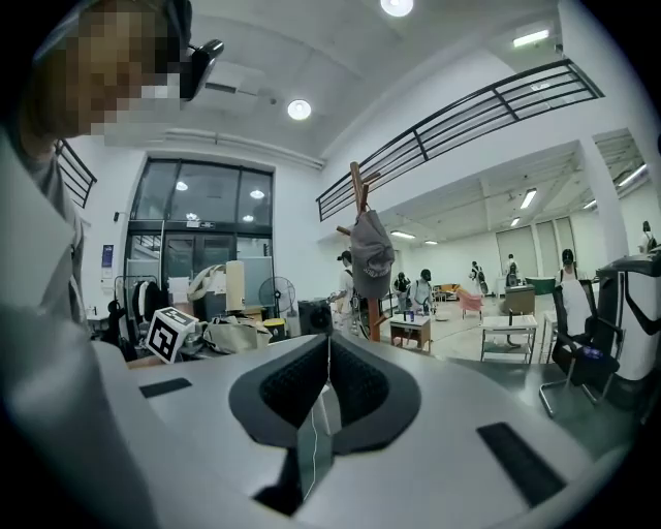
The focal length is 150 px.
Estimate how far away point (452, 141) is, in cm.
154.8
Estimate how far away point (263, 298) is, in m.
3.44
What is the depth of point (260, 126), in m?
3.02
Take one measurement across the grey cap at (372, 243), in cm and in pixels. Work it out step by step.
Real span ~ 25.2 cm
Edge pixels: (372, 210), (372, 298)
Span in the image = 298 - 210 = 88 px
